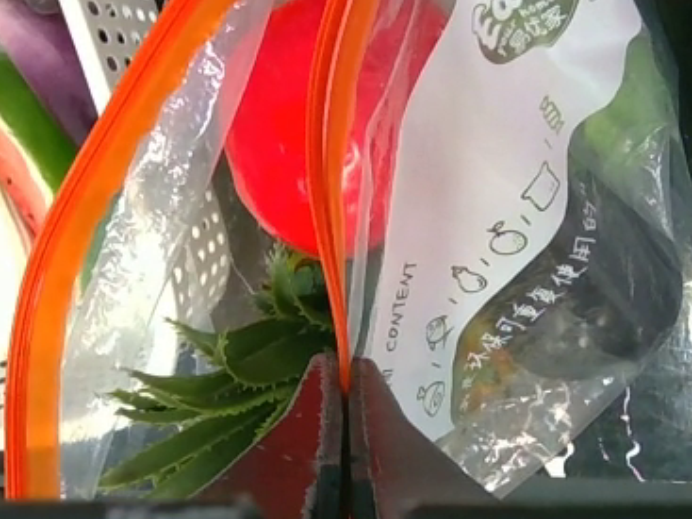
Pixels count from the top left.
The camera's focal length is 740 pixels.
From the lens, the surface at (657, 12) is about eleven inches away.
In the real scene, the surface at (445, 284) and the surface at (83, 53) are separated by eight inches, point to point.
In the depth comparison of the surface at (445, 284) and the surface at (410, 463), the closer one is the surface at (410, 463).
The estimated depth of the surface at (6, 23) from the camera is fourteen inches.
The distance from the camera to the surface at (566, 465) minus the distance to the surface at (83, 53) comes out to two inches.
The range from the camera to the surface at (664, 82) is eleven inches.
